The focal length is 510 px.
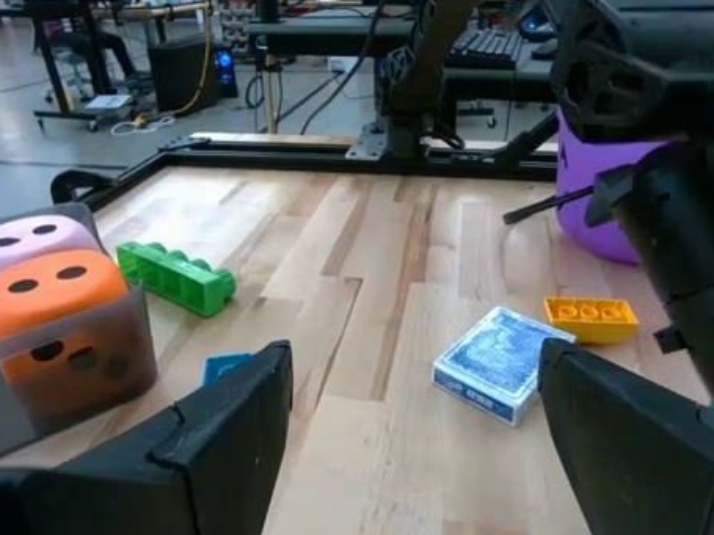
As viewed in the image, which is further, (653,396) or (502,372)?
(502,372)

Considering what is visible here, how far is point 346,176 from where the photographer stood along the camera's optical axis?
0.718 meters

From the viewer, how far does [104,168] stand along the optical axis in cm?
339.4

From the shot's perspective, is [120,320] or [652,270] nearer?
[652,270]

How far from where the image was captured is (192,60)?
443.1 centimetres

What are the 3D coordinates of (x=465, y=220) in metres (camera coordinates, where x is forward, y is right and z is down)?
(0.579, 0.124, -0.054)

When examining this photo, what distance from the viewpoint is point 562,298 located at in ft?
1.303

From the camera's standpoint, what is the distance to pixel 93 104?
4251 mm

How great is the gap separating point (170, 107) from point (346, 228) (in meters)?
4.372

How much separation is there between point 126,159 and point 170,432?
3.874 m

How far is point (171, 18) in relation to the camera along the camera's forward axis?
4.693m

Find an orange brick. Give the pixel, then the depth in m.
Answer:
[589, 312], 0.385 m

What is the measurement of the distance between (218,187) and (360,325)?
37.2 cm

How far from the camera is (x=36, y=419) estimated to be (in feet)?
1.034

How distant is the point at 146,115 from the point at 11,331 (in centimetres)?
456.7

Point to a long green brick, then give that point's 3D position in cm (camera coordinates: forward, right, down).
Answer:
(174,278), at (44.2, -15.7, 1.0)

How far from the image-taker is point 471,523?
26.3 centimetres

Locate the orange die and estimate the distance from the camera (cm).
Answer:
(54, 305), 30.7 cm

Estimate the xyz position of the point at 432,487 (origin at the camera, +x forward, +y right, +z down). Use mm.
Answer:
(283, 43, 124)

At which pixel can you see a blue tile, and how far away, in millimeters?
(496, 361), 345 millimeters

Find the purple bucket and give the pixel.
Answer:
(581,226)
